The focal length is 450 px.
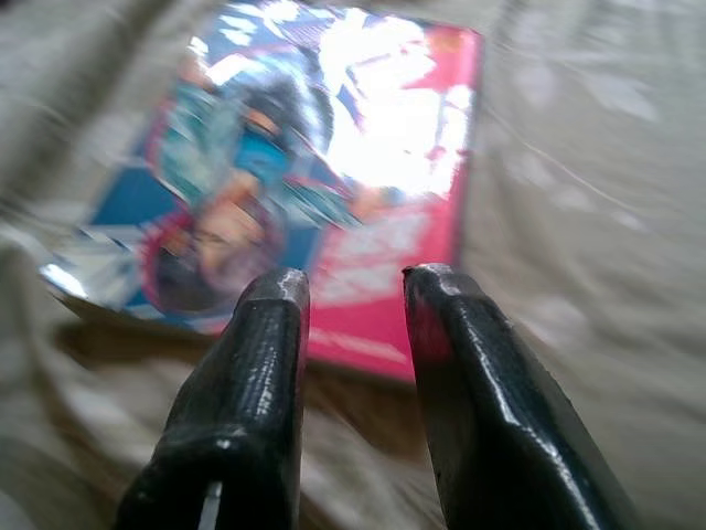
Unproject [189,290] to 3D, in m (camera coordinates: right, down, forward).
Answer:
(-0.062, 0.011, 0.169)

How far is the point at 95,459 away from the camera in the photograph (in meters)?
0.15

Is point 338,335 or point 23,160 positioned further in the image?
point 23,160

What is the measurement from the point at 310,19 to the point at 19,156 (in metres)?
0.17

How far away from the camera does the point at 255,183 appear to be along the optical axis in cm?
19.6

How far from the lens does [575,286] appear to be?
17.2 cm

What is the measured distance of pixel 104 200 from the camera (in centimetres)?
19.0

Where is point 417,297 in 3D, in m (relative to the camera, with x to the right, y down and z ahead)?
(0.015, 0.008, 0.097)

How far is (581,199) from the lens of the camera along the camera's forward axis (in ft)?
0.64

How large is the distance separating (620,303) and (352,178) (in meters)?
0.12

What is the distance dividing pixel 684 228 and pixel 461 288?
158mm

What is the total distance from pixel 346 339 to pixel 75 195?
14.7 cm

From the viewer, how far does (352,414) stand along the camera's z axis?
0.505 feet

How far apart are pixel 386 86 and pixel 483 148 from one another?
0.199 feet

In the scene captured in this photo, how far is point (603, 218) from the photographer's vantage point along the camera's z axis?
0.19 m

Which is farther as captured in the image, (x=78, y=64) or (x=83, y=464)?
(x=78, y=64)

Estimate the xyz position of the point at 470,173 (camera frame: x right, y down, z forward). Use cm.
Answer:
(5.6, -4.1, 20.6)

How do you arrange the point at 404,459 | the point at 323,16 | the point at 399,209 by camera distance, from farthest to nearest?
the point at 323,16 > the point at 399,209 > the point at 404,459

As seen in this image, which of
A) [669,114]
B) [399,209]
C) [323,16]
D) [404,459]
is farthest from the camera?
[323,16]

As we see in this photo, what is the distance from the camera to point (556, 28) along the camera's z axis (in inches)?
10.43

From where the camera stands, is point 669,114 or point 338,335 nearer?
point 338,335

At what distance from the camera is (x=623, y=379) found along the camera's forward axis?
0.503ft

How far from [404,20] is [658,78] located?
14.4 cm
